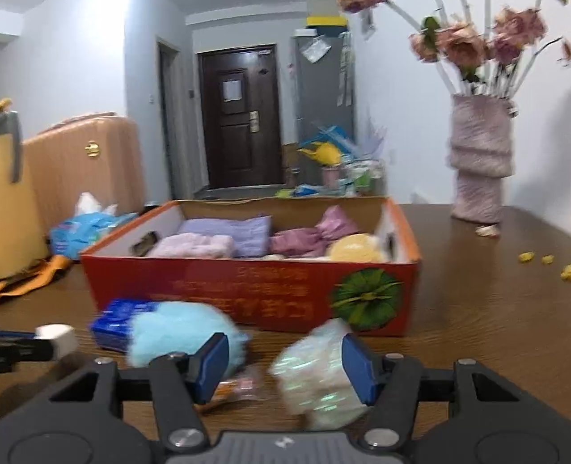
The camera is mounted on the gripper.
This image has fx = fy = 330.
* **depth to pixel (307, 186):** 303.9cm
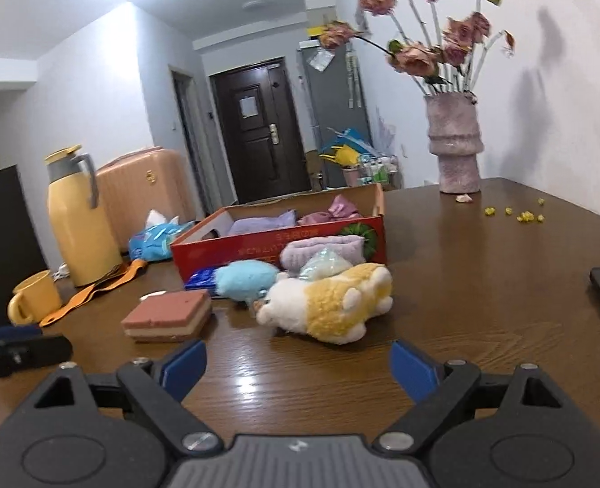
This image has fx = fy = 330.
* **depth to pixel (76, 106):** 256.4cm
